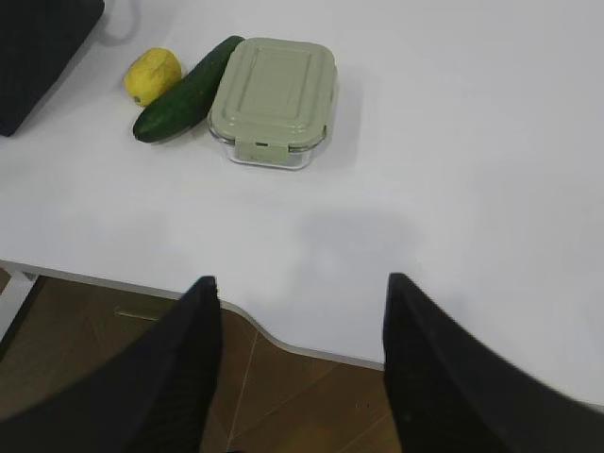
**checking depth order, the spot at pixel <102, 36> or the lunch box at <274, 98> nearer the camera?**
The lunch box at <274, 98>

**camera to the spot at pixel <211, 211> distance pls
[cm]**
41.0 cm

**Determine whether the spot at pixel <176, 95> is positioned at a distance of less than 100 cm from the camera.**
Yes

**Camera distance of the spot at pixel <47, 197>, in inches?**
16.4 in

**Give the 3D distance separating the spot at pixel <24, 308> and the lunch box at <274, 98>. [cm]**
106.4 cm

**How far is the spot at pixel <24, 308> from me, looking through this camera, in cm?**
116.4 cm

